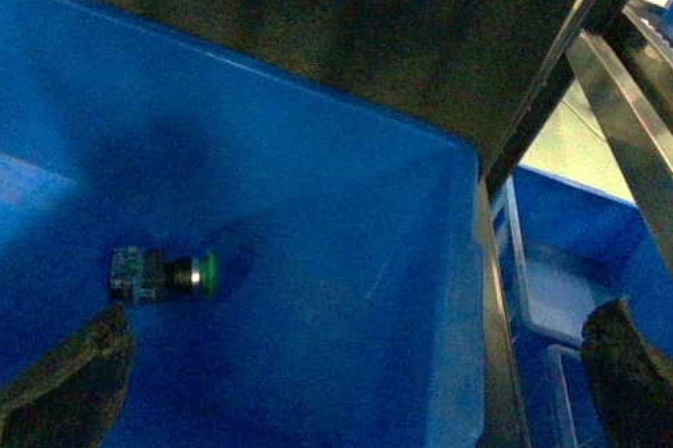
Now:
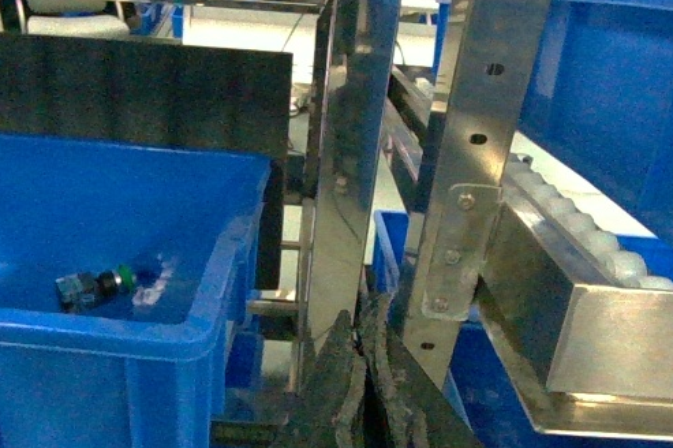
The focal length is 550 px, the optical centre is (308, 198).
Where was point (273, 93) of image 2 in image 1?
[522, 48]
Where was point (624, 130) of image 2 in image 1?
out of view
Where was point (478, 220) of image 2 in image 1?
out of view
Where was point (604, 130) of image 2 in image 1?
out of view
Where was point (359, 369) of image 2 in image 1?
on the gripper
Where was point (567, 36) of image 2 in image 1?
out of view
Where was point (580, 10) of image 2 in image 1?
out of view
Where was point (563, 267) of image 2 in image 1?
out of view
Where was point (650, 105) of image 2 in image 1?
out of view
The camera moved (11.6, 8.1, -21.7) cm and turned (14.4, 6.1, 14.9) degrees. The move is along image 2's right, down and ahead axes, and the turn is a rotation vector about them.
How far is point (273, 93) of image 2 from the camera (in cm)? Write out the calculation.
Match in image 1: (522, 48)
Lens distortion: small
Without the rotation = (522, 48) rotated by (-14.4, -6.1, -14.9) degrees = (425, 152)
Parallax in x = 425 - 273 = 152 px
Pixels from centre = 425 - 308 = 117 px
Depth = (focal length × move right - pixels from centre × move ahead) / parallax = (550 × 11.6 - 117 × (-21.7)) / 152 = (6380 - (-2538.9)) / 152 = 8918.9 / 152 = 58.7 cm
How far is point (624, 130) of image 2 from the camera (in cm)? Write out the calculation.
Match in image 1: out of view, so can't triangulate
Estimated depth ≈ 42.2 cm
